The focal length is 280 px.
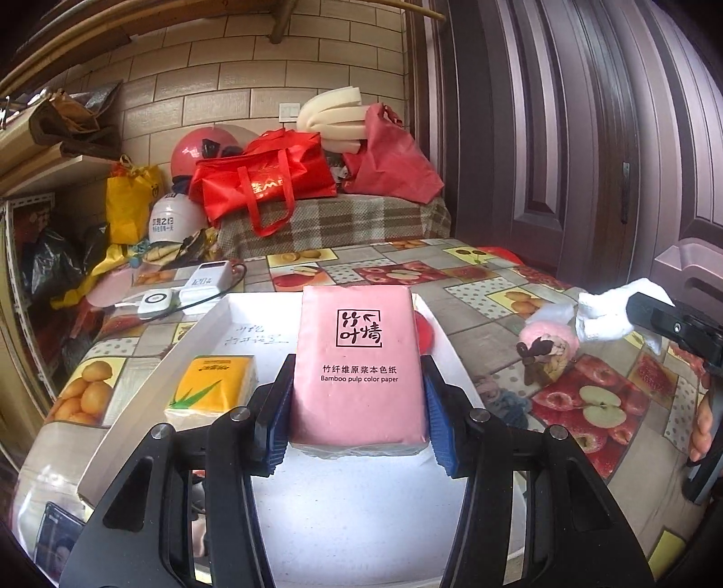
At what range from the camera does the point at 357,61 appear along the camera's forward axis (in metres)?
0.902

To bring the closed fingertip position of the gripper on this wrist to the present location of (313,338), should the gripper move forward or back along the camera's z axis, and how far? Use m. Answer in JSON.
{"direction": "back", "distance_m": 0.024}

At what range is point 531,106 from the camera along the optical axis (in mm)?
645

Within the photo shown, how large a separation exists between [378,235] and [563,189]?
623 mm

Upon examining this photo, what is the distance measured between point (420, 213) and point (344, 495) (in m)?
0.814

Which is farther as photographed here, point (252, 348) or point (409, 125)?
point (409, 125)

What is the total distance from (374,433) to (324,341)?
0.128 ft

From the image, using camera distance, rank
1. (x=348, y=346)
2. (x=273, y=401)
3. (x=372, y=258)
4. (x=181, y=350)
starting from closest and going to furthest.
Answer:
1. (x=273, y=401)
2. (x=348, y=346)
3. (x=181, y=350)
4. (x=372, y=258)

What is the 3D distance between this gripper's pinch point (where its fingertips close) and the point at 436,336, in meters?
0.156

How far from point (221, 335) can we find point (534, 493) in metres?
0.334

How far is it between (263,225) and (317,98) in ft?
1.492

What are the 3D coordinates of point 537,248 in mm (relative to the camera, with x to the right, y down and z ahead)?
(606, -161, 791)

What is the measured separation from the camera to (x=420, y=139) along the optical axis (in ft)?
3.126

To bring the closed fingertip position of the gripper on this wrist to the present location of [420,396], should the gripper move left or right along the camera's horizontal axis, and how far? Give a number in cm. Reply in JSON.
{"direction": "right", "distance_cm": 2.3}

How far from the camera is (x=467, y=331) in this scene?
0.339 meters

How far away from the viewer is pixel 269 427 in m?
0.072

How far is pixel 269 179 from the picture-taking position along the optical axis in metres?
0.668

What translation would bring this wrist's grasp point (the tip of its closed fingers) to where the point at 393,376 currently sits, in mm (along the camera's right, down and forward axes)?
(13, -6, -33)

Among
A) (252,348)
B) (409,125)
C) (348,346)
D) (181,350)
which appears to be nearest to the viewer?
(348,346)

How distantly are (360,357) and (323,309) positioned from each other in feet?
0.086

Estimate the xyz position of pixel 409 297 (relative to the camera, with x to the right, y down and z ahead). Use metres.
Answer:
(0.022, 0.001, 0.118)

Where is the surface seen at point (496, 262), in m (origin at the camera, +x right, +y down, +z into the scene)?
(0.335, -0.081, 0.610)

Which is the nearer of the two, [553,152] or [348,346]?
[348,346]

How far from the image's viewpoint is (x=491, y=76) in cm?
74.1

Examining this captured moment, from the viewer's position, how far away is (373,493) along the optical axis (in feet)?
0.467

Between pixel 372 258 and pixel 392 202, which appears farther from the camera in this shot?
pixel 392 202

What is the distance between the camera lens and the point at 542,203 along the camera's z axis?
732 millimetres
